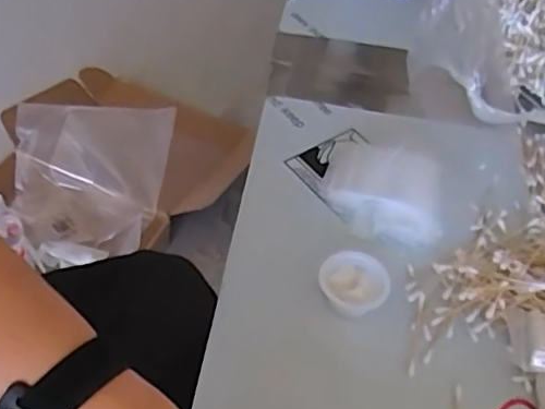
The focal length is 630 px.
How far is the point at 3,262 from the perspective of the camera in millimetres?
299

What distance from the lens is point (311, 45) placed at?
0.760m

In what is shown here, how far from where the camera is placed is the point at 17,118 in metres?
1.083

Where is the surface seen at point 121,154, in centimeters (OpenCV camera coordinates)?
(-25.1, -8.3, 104.4)

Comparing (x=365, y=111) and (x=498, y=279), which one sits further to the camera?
(x=365, y=111)

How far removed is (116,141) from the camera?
1.053 meters

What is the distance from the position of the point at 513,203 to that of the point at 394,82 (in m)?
0.190

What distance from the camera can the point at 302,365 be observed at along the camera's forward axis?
50.4cm

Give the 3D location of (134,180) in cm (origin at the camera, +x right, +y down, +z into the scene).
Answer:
(-22.9, -4.0, 104.2)

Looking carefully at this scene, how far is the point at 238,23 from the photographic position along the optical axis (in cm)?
130.0

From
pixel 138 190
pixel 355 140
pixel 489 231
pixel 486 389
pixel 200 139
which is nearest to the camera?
pixel 486 389

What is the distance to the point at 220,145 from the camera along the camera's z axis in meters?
1.265

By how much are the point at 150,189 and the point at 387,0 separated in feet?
1.560

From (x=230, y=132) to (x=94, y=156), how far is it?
0.315 metres

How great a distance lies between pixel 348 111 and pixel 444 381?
296 mm

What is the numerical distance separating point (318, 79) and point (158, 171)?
0.411m

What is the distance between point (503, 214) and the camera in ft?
1.867

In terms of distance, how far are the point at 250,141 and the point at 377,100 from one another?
0.605 m

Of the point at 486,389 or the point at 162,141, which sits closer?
the point at 486,389

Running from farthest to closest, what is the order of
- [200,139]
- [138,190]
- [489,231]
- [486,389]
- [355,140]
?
[200,139]
[138,190]
[355,140]
[489,231]
[486,389]

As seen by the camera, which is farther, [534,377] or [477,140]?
[477,140]

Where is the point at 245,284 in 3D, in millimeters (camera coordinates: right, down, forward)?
(-23, 68, 546)

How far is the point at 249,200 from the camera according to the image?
23.26 inches
